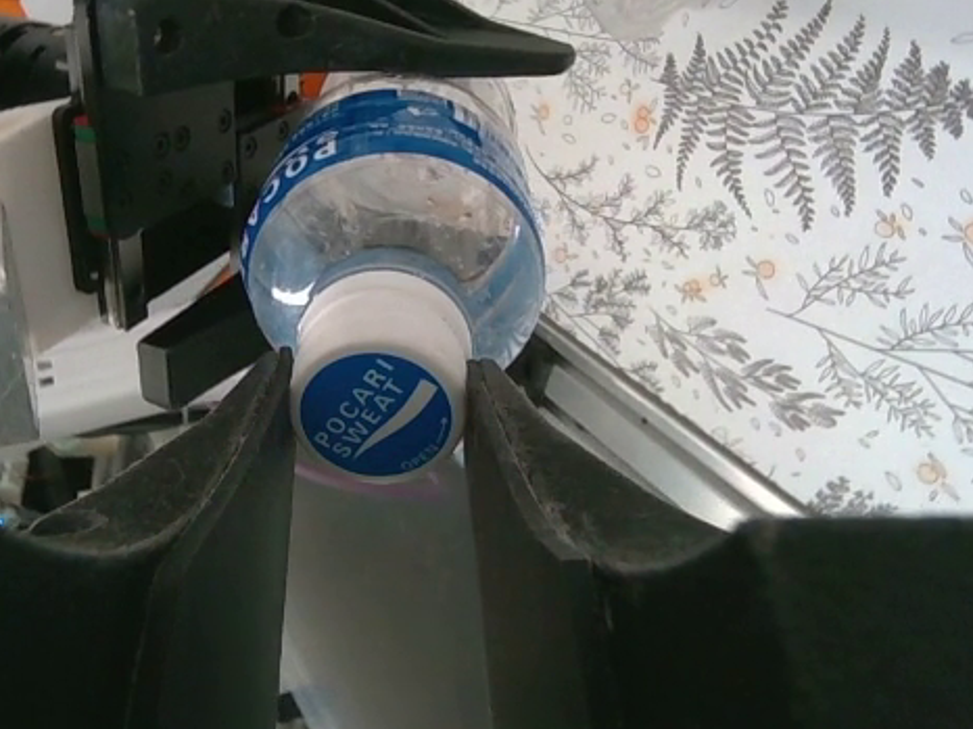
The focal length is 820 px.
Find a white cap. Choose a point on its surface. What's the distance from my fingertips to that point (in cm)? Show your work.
Where the fingertips would meet: pixel (382, 369), depth ~ 14.9 cm
White cap: pixel (385, 339), depth ~ 12.7 cm
Ahead = object depth - fingertip depth = 12.7 - 14.9 = -2.2 cm
Right of the fingertips ~ 0.1 cm
Down from the fingertips ~ -0.8 cm
Total distance = sqrt(ahead**2 + right**2 + down**2) = sqrt((-2.2)**2 + 0.1**2 + (-0.8)**2) = 2.3 cm
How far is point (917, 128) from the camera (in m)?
0.326
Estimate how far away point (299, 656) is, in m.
0.810
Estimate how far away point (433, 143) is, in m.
0.154
